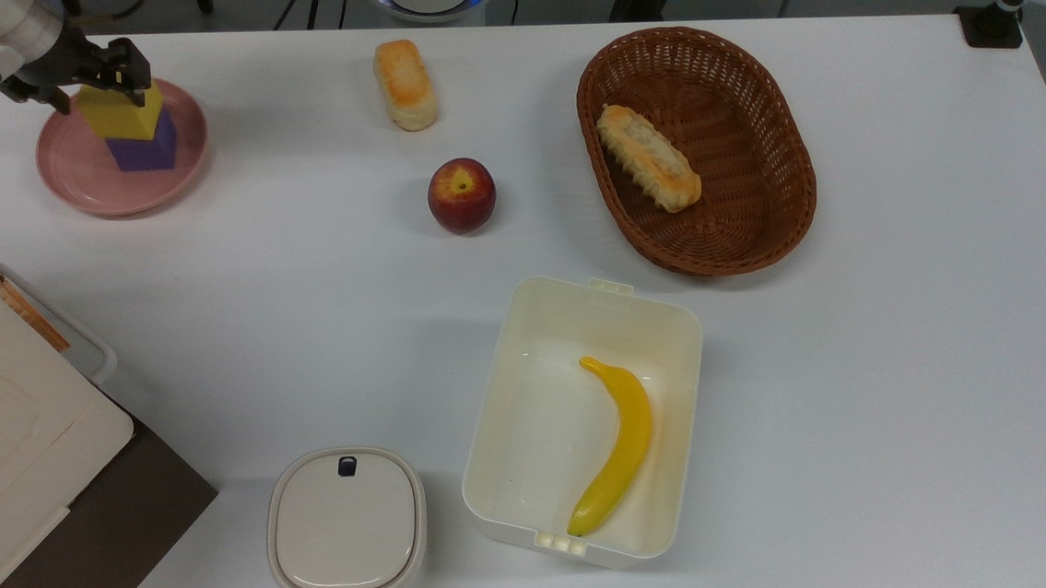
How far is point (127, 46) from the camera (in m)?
0.793
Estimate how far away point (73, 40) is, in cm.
74.8
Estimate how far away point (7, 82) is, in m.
0.799
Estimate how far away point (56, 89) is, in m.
0.865
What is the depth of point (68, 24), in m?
0.741
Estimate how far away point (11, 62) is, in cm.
69.4
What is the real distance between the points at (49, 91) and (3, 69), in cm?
12.6
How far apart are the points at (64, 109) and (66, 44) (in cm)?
15.9
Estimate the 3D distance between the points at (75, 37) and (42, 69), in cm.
4.3
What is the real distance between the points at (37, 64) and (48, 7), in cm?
6.0
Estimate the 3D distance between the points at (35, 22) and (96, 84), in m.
0.137
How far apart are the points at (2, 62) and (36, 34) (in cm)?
3.7
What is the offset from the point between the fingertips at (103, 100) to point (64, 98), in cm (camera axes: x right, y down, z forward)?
-3.8, -0.1, -0.7
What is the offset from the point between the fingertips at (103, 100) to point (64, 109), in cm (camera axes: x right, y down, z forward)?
-3.6, 1.2, -1.0
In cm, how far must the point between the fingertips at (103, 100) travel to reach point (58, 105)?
4.5
